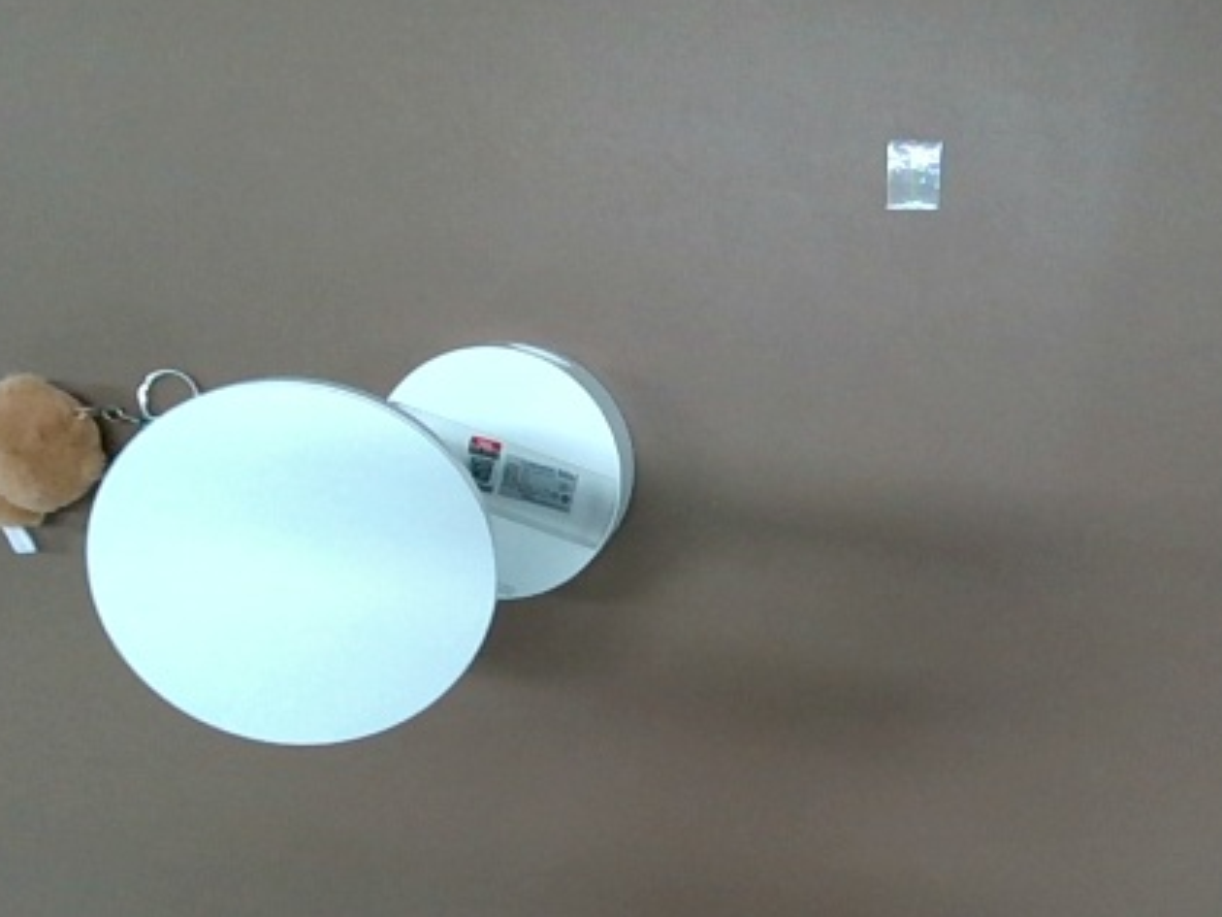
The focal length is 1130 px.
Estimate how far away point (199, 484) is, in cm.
33.0
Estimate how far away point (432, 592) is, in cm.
34.7
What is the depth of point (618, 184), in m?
0.51
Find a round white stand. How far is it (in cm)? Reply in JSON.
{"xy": [292, 548], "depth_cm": 33.8}
